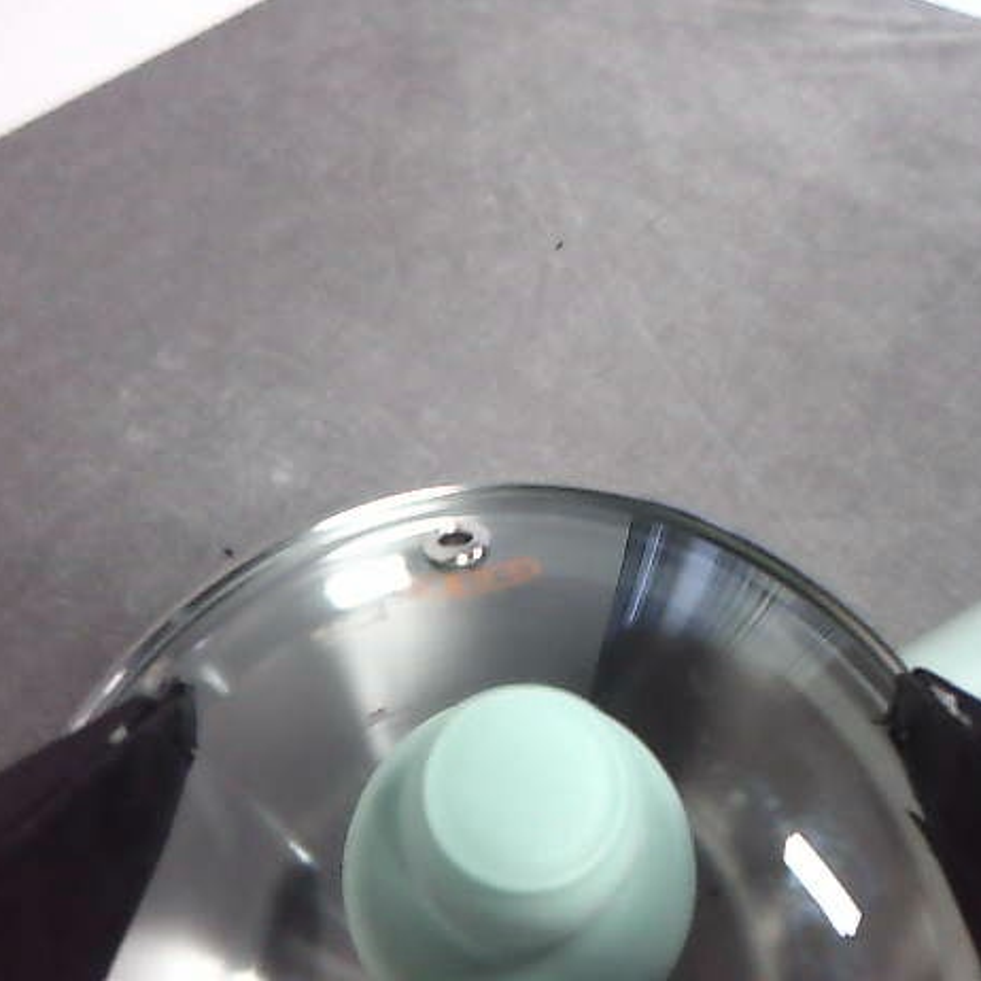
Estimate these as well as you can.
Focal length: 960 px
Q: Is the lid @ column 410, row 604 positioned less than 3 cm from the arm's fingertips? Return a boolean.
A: false
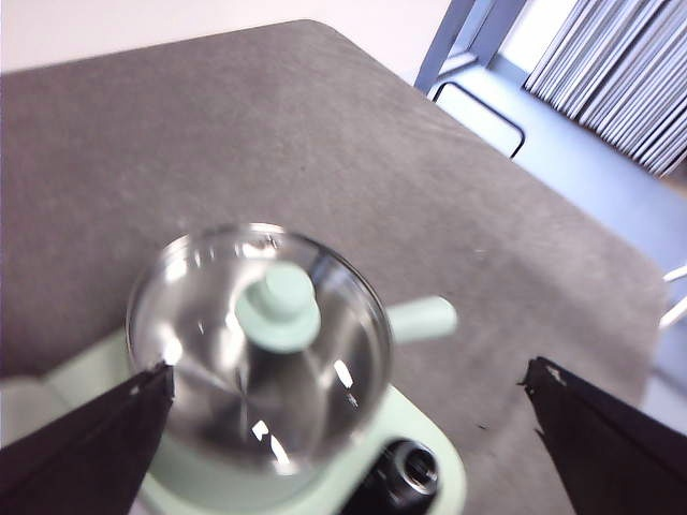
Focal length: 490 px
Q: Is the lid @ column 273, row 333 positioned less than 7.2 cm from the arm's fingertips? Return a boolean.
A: false
